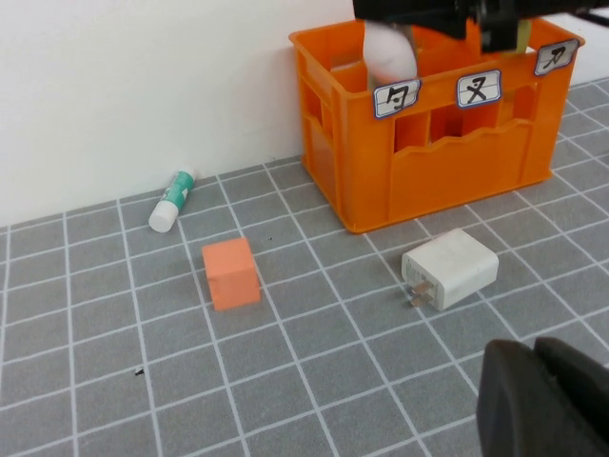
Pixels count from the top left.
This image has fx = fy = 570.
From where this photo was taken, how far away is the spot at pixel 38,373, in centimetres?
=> 41 centimetres
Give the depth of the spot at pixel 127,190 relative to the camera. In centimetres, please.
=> 57 centimetres
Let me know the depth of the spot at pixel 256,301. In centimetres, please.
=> 44 centimetres
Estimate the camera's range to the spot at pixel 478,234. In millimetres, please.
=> 487 millimetres
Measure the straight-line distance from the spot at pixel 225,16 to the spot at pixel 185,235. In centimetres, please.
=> 19 centimetres
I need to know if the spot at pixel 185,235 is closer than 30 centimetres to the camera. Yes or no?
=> no
